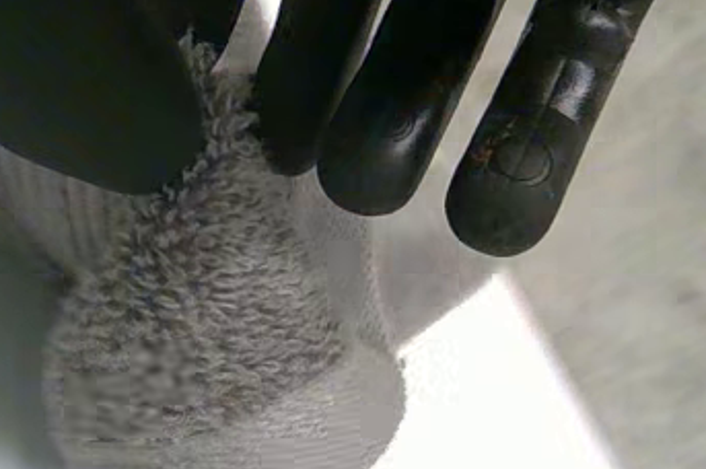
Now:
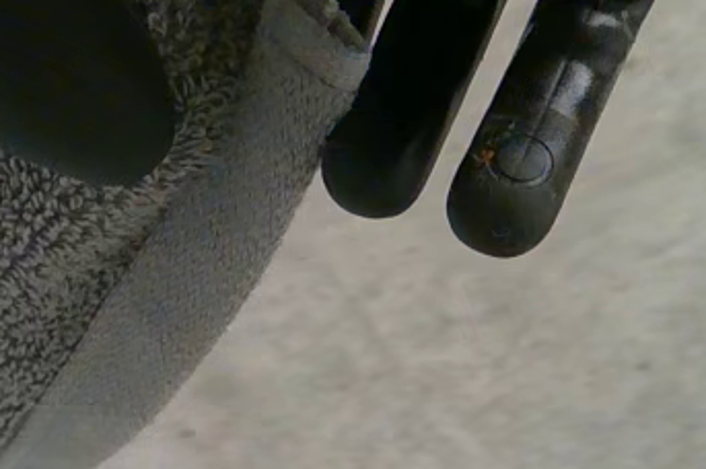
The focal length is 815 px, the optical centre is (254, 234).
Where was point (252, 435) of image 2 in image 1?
out of view
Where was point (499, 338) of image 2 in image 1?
out of view
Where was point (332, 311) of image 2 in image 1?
out of view
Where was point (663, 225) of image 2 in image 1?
out of view
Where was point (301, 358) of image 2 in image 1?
out of view
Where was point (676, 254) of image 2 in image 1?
out of view
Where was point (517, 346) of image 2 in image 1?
out of view
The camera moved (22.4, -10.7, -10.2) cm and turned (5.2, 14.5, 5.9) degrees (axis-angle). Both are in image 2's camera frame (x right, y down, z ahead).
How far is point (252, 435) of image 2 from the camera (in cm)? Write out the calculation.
In image 1: out of view, so can't triangulate
Estimated depth: about 72.4 cm
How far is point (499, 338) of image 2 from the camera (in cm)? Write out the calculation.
In image 1: out of view, so can't triangulate
Estimated depth: about 68.2 cm
